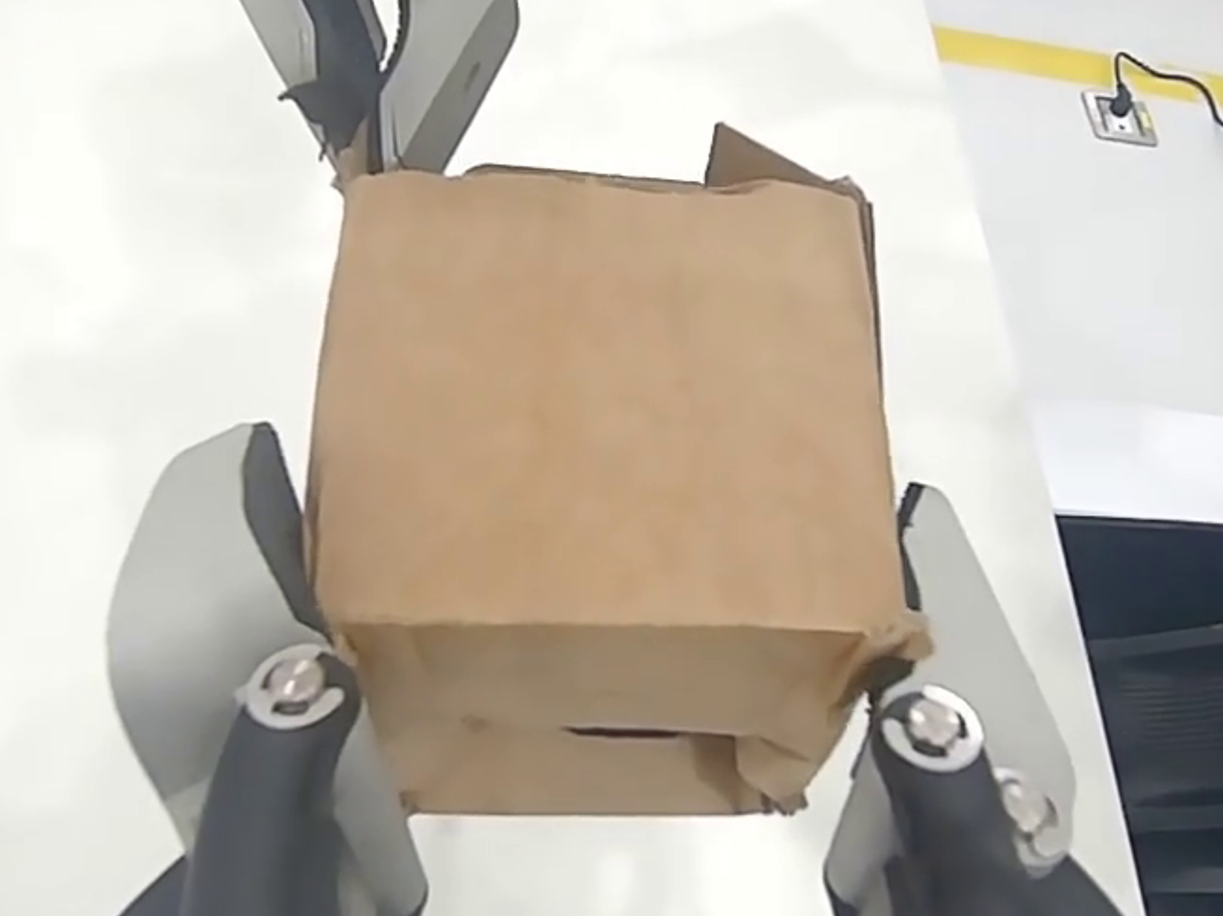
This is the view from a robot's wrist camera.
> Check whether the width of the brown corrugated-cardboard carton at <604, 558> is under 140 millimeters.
Yes.
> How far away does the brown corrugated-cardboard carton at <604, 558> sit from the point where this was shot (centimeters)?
9.7
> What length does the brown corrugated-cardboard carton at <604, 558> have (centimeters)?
9.5
